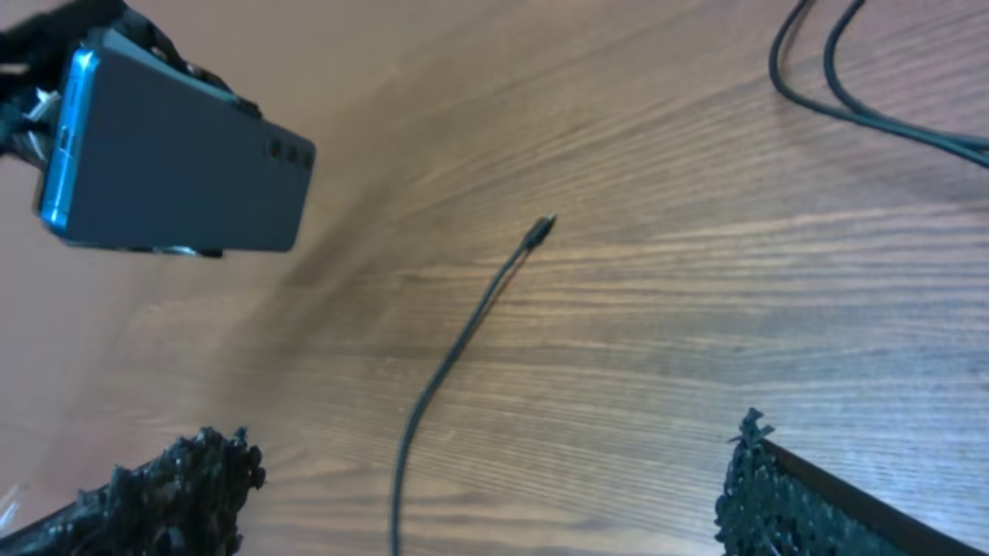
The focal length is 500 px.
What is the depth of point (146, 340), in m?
0.754
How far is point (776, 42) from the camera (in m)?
0.322
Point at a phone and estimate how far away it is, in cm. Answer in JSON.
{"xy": [176, 176], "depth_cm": 23.2}
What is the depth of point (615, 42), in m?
0.432
